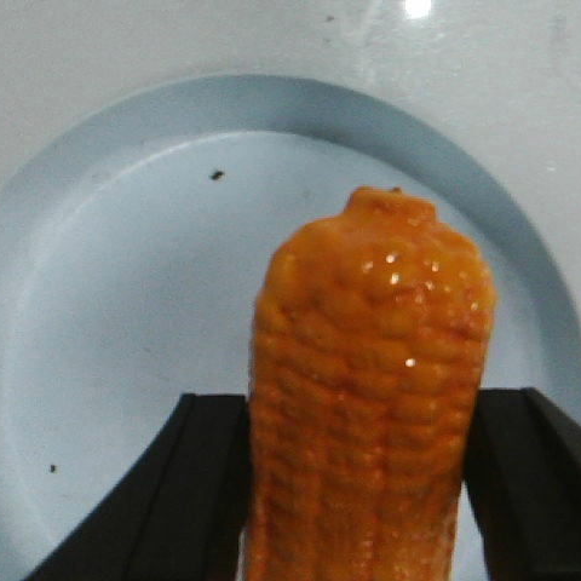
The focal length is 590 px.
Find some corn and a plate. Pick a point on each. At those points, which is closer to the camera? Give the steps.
Corn: pixel (373, 317), depth ≈ 9.8 cm
Plate: pixel (120, 254), depth ≈ 18.2 cm
Depths: 9.8 < 18.2
Closer to the camera: corn
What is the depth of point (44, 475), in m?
0.18
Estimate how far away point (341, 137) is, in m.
0.19
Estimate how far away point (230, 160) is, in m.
0.19
